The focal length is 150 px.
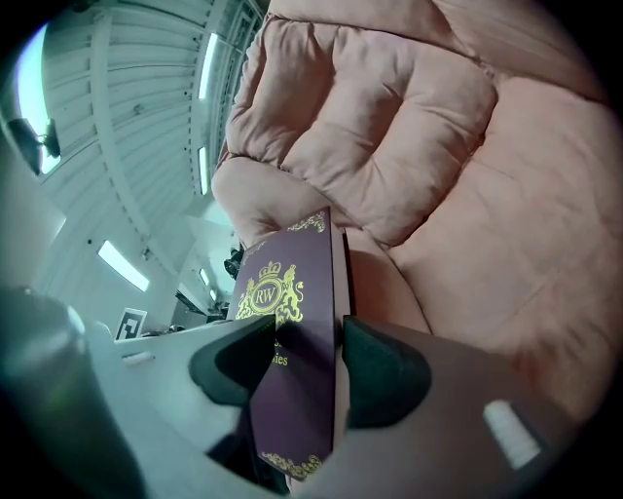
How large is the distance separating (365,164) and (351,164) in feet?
0.076

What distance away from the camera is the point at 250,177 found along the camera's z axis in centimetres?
28.6

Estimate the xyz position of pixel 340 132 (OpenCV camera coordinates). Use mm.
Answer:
(56, -194, 220)

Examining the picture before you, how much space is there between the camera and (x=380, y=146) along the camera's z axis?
21.3 centimetres

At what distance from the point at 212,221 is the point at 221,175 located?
11.724 feet

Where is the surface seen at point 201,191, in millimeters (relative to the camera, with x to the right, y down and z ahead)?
(-2542, -1223, 2946)

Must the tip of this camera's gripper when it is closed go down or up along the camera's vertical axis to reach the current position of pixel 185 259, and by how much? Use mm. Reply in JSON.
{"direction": "down", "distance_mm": 379}

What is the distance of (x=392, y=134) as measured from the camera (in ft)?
0.620

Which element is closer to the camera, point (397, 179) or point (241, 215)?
point (397, 179)

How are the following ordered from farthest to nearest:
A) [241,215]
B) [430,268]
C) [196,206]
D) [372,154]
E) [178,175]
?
[196,206]
[178,175]
[241,215]
[372,154]
[430,268]

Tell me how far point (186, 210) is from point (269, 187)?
13.599 ft

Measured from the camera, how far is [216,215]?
130.95 inches

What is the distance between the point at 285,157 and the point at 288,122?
0.072 meters

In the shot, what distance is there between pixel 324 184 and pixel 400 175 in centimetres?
12.9

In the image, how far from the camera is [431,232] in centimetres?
18.0

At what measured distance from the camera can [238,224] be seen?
27.6cm

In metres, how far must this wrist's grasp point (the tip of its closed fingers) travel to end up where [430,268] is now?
0.184

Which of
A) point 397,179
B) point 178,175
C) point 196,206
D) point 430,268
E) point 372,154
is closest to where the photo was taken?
point 430,268

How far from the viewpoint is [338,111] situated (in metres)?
0.206

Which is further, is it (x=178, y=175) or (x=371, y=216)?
(x=178, y=175)

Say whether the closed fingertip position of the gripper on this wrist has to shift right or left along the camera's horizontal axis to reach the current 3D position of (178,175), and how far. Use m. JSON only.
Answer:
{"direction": "left", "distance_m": 2.714}

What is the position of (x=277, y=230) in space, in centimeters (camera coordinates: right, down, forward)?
(-5.4, -2.2, 25.7)

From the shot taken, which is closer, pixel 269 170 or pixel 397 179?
pixel 397 179

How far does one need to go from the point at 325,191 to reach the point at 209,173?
180.01 inches

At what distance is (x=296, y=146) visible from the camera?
263mm

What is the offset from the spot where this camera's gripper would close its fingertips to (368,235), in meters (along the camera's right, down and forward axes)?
(0.110, -0.066, 0.136)

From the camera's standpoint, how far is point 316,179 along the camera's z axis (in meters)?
0.263
